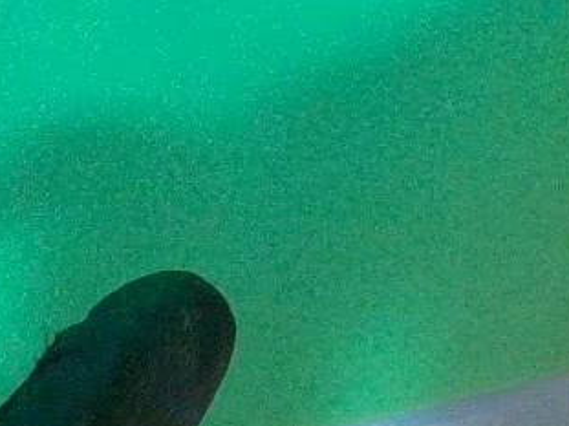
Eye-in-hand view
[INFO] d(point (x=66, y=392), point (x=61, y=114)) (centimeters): 18.4
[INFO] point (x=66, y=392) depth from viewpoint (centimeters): 7.3
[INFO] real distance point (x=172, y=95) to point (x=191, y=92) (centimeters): 0.6
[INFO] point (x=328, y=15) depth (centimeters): 24.7
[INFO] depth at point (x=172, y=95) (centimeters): 24.9
